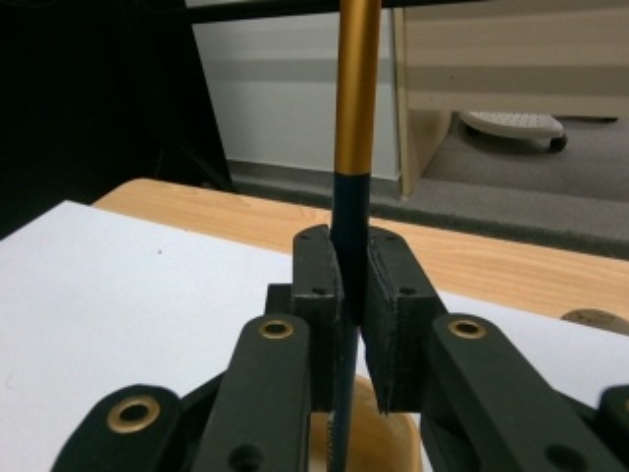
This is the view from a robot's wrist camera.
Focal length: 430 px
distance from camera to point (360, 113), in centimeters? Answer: 8.5 cm
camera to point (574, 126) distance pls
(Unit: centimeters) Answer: 177.7 cm
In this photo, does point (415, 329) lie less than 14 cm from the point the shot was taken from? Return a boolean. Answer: true
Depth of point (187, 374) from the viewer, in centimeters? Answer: 27.6 cm
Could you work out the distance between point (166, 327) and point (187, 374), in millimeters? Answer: 52 mm
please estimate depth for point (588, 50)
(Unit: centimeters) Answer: 107.6 cm
